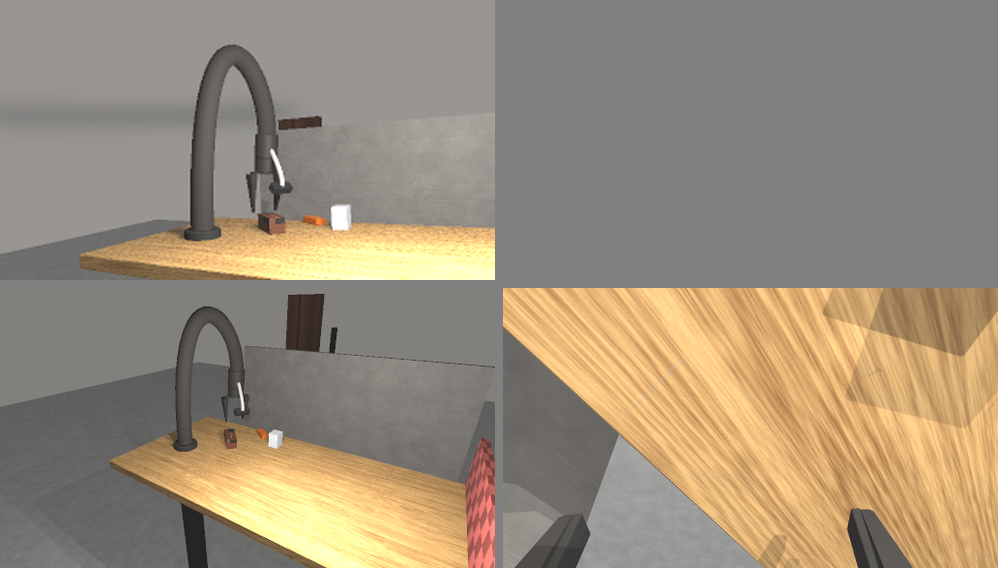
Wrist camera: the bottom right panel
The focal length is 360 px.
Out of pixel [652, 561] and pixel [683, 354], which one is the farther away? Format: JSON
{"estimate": "pixel [652, 561]"}
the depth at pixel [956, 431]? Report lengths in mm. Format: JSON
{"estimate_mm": 122}
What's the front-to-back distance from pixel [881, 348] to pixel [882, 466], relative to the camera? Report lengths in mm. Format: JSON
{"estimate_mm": 30}
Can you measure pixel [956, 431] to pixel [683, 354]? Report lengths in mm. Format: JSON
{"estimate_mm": 94}
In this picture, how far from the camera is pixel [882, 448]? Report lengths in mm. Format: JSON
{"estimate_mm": 125}
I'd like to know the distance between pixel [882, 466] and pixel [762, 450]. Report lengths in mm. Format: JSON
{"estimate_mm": 45}
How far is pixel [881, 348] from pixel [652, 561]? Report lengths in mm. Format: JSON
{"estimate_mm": 1735}
